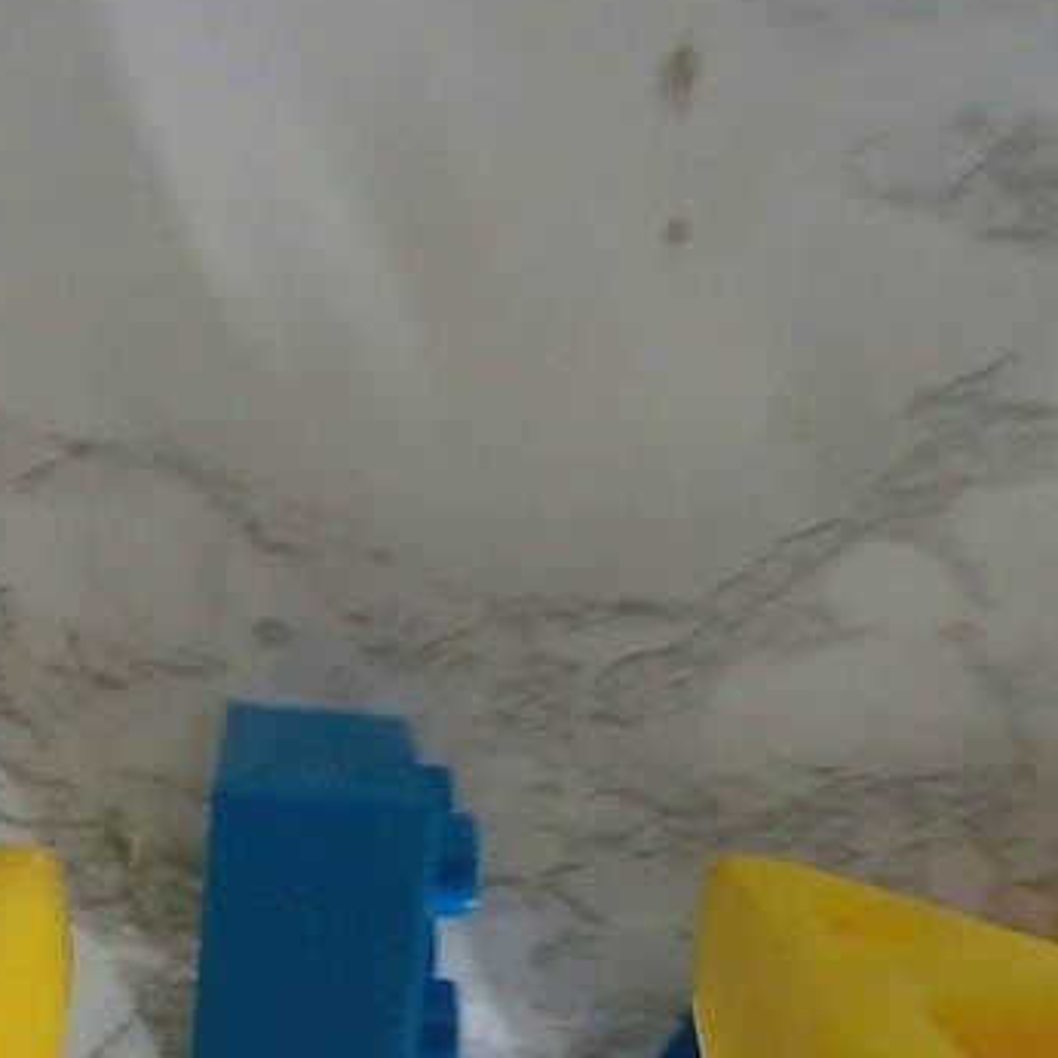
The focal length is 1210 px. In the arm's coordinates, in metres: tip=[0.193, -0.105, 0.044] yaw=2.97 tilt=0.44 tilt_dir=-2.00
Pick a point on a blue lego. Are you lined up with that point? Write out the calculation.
Blue lego: at (314, 1004)
Spot straight below the gripper: (375, 889)
Gap right in the picture: about -0.005 m
Gap up in the picture: about -0.010 m
Picture right, in the arm's axes = (cos(yaw), sin(yaw)) = (cos(2.97), sin(2.97)) = (-0.985, 0.171)
Picture up, in the arm's axes = (-sin(yaw), cos(yaw)) = (-0.171, -0.985)
Move = gap right * picture right + gap up * picture up = -0.005 * (-0.985, 0.171) + (-0.010) * (-0.171, -0.985) = (0.007, 0.009) m
Target = tip + move = (0.193, -0.105) + (0.007, 0.009) = (0.200, -0.096) m
Distance to move = sqrt(0.007^2 + 0.009^2) = 0.011 m
Lined up (within 0.02 m)? 0.011 < 0.02, so yes
